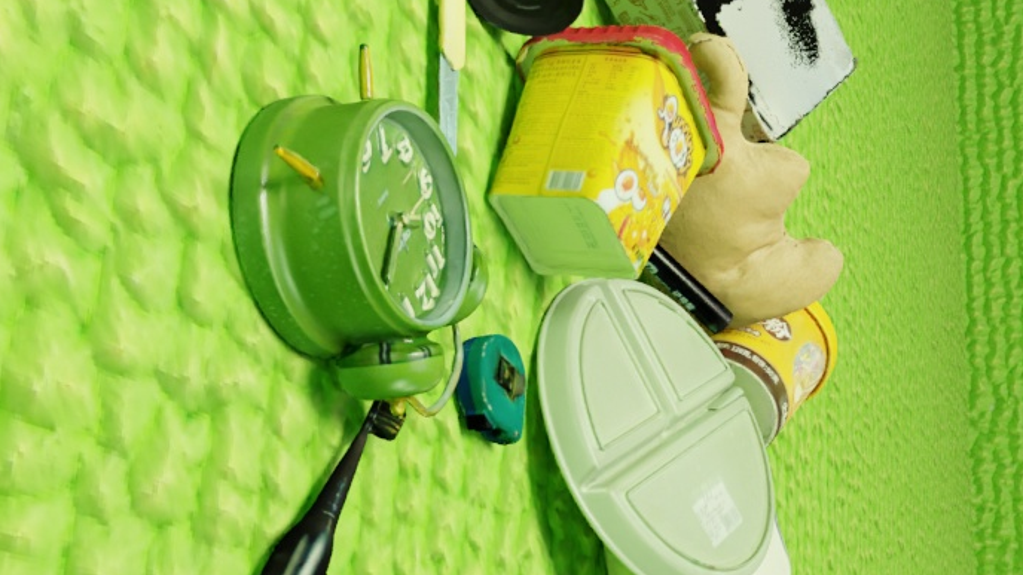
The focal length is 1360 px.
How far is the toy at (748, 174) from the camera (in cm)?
95.0
